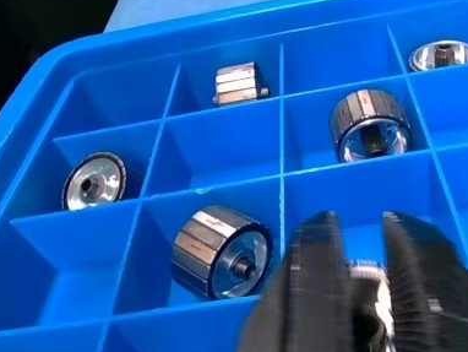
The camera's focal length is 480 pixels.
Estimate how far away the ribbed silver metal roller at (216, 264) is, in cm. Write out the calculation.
Physical span ≈ 2.8 cm
Edge pixels: (202, 293), (241, 214)
Span in the image = √((241 - 202)² + (293 - 214)²) = 88 px
Distance = focal length · physical span / span in the image = 480 · 2.8 / 88 = 15.3 cm
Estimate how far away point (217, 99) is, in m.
0.219
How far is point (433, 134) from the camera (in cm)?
21.1
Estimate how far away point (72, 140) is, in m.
0.206
